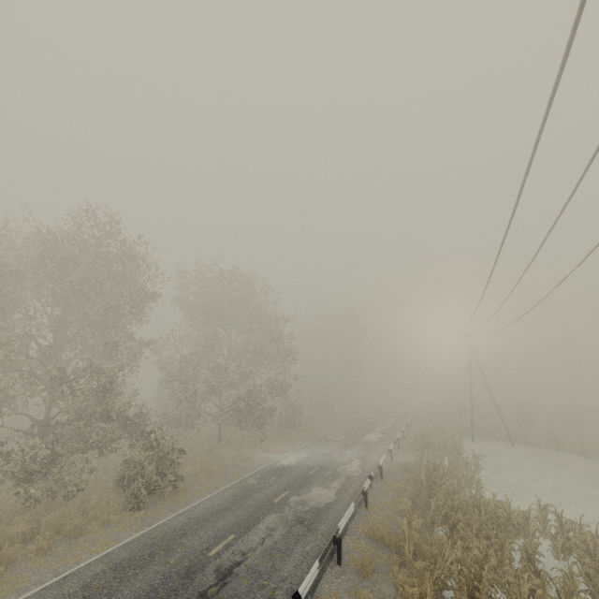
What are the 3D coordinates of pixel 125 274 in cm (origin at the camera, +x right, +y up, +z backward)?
(-1049, 150, -1809)

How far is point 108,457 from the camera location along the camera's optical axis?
21.6 metres

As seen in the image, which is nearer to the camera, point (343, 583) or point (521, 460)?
point (343, 583)

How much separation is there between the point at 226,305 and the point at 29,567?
20.0 metres

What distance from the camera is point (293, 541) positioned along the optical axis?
1175 centimetres

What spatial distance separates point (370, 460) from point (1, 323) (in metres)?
25.1

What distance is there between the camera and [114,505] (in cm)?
1438

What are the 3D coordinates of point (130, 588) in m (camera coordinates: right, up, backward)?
(-5.03, -8.60, -8.92)

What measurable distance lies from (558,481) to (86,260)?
34706 mm

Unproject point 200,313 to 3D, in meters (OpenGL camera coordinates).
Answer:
(-8.50, -1.17, -25.78)

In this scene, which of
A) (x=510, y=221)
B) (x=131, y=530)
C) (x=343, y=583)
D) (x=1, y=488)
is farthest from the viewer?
(x=1, y=488)

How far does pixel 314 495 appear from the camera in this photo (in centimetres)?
1617

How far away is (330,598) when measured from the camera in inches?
359

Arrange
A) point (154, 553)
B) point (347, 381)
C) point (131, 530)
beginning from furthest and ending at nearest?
point (347, 381), point (131, 530), point (154, 553)

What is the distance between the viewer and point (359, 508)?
15.3 m

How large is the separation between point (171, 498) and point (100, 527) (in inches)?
144

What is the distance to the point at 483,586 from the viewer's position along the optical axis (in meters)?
8.42

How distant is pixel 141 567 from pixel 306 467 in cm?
1282

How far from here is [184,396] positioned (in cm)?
2448

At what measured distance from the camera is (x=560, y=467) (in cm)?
2545

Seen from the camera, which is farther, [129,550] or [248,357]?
[248,357]

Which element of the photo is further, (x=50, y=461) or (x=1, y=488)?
(x=1, y=488)
